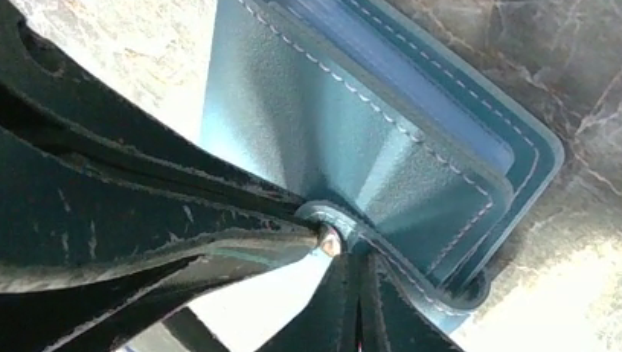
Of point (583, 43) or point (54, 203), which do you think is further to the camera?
point (583, 43)

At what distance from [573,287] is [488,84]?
4.7cm

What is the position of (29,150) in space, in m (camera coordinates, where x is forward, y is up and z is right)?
(0.081, 0.003, -0.033)

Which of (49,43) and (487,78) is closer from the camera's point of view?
(49,43)

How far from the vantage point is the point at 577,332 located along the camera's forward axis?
5.43 inches

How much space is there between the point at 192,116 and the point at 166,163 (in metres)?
0.10

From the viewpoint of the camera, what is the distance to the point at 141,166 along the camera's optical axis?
0.11 metres

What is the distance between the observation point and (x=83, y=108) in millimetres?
97

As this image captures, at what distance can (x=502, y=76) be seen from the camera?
0.12 metres

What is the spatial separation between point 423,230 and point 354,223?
0.67 inches

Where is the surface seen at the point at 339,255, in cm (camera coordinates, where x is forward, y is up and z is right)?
(13.9, -1.7, 0.6)

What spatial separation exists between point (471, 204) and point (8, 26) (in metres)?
0.08

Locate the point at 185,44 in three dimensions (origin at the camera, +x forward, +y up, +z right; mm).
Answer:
(186, 36, -34)

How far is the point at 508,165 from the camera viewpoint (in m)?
0.12

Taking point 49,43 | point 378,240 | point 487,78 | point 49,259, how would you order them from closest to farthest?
1. point 49,259
2. point 49,43
3. point 487,78
4. point 378,240

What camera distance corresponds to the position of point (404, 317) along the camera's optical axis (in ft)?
0.33

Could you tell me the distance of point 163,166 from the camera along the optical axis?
11.0 centimetres

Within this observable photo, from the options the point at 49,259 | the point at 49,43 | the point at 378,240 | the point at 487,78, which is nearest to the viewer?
the point at 49,259

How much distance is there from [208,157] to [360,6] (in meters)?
0.04

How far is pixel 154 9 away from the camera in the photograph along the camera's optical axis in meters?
0.19

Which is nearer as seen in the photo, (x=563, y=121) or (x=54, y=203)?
(x=54, y=203)

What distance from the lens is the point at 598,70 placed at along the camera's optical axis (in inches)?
4.14

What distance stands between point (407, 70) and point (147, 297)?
0.07 metres
